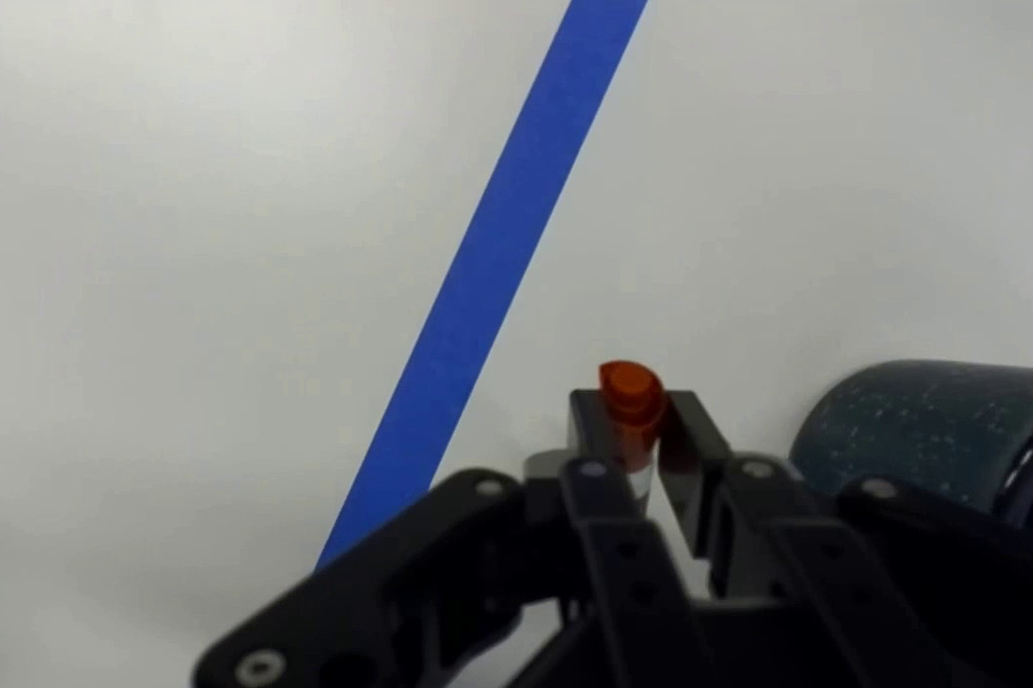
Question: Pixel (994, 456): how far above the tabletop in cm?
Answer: roughly 8.3 cm

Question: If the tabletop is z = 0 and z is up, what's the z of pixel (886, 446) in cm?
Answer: roughly 4.5 cm

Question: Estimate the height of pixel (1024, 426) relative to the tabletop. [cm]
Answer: roughly 8.4 cm

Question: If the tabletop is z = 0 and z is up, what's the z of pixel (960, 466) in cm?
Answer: roughly 7.5 cm

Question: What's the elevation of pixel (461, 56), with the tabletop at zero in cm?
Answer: roughly 0.0 cm

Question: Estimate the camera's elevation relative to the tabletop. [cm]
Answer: roughly 23.8 cm

